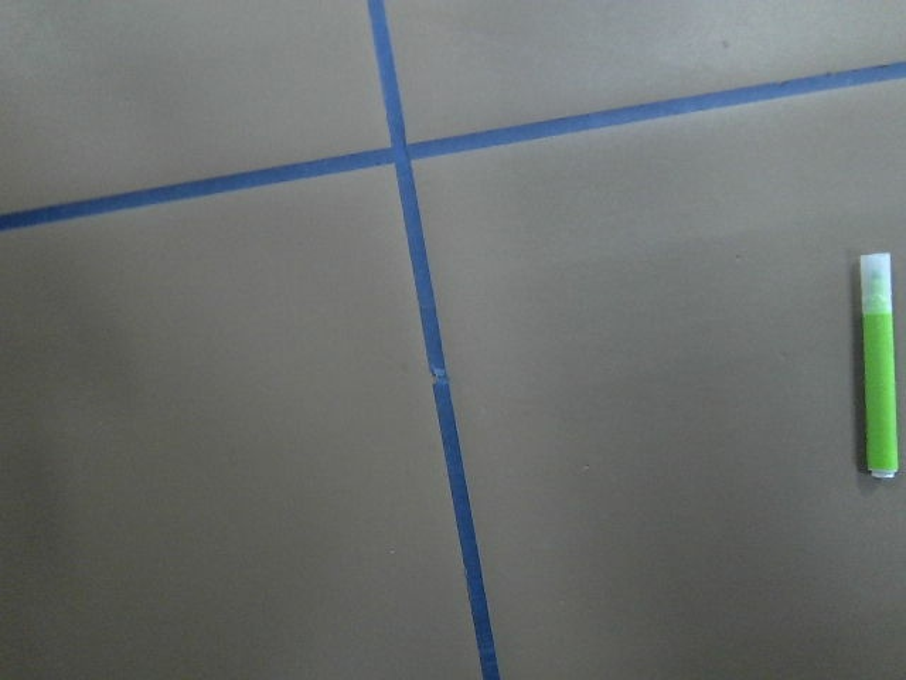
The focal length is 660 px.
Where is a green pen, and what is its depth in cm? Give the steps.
Location: (879, 366)
Edge pixels: (875, 254), (883, 478)
Apparent size = √((883 − 875)² + (478 − 254)²) = 224 px
Physical size ≈ 13.9 cm
Depth = focal length × physical size / apparent size = 660 × 13.9 / 224 = 41.0 cm
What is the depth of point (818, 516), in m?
0.41
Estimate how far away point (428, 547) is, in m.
0.41
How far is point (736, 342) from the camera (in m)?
0.41
